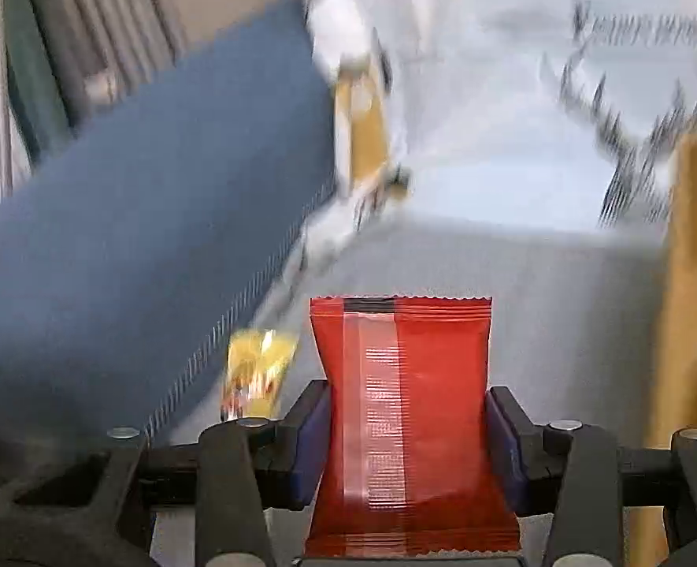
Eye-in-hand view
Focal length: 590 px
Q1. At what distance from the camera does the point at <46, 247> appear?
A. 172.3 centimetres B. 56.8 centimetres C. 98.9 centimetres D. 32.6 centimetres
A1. D.

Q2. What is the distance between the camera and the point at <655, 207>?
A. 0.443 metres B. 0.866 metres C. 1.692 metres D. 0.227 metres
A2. A.

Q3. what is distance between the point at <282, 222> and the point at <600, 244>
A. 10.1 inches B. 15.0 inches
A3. A.

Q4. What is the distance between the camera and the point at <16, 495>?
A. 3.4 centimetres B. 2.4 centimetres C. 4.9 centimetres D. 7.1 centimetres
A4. D.

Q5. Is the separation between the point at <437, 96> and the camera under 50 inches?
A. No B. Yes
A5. B.

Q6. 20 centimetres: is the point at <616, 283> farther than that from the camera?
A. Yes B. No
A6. A.

